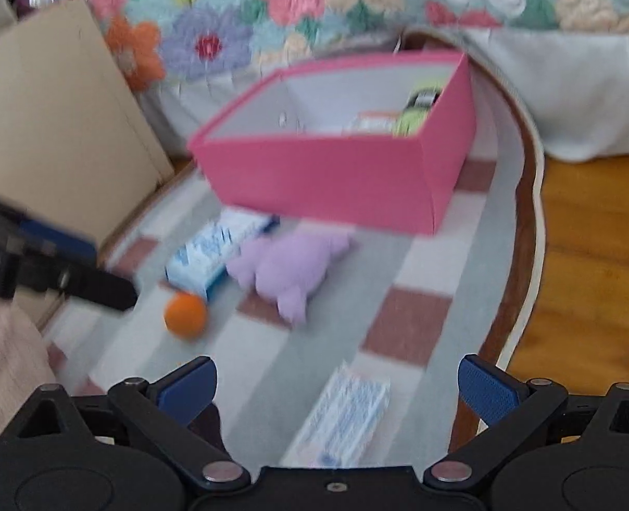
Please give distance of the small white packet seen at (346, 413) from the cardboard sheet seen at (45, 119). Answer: 0.559 m
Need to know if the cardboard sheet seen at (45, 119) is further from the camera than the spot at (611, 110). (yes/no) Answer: yes
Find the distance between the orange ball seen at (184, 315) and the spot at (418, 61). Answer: 0.389 m
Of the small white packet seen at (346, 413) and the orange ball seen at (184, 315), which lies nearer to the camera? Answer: the small white packet
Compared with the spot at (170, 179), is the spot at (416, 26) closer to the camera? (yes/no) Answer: yes
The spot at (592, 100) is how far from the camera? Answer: 0.305 m
